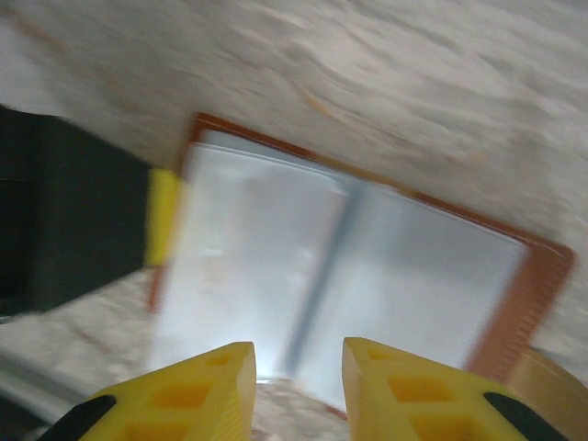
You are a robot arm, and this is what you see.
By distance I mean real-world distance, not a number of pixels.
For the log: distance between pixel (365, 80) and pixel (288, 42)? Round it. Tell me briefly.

It comes to 3 centimeters.

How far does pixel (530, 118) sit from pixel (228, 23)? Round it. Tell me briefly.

Approximately 12 centimeters.

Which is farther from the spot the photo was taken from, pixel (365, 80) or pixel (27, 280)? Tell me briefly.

Pixel (365, 80) is farther.

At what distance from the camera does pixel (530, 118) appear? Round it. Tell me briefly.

Somewhere near 12 centimeters.

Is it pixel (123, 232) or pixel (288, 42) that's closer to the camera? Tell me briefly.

Should be pixel (123, 232).

